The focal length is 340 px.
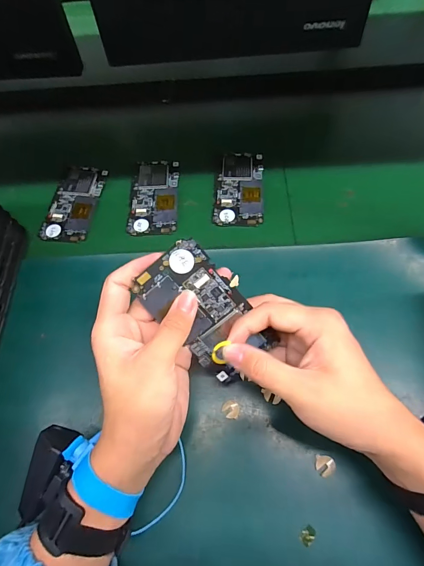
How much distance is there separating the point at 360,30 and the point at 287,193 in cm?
25.8

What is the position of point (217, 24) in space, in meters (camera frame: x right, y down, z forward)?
(0.008, -0.362, 0.470)

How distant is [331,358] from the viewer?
240 mm

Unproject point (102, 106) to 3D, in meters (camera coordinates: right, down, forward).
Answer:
(-0.196, -0.316, 0.602)

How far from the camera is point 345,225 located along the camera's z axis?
0.439m

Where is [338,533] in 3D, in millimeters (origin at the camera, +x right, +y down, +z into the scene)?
(110, 218, 292)

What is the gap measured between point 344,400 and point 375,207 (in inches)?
12.03

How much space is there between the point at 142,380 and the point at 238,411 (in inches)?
5.74

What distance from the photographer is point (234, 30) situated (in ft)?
1.569

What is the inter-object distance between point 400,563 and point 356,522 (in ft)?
0.137

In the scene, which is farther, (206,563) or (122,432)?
(206,563)

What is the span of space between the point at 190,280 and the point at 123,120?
478 millimetres

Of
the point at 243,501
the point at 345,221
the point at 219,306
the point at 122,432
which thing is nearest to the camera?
the point at 122,432

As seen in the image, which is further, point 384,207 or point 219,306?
point 384,207

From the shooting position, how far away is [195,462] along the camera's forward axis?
324 millimetres

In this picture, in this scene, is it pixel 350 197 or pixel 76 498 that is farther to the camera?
pixel 350 197

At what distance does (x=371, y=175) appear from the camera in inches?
18.62

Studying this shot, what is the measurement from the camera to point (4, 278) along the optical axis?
39.9 centimetres

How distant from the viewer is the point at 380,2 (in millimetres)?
683

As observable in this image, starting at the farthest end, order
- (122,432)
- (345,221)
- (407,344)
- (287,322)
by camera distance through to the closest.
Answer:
(345,221) > (407,344) > (287,322) > (122,432)

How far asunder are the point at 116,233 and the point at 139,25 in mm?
288

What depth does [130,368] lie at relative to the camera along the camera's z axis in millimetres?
237

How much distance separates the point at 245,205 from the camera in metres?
0.445
